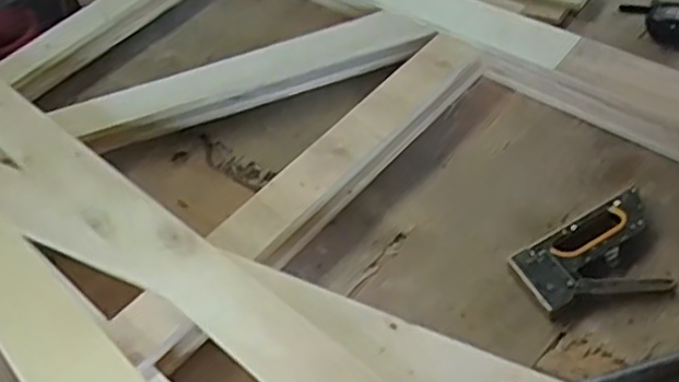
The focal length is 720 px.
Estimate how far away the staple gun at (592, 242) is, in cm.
78.6
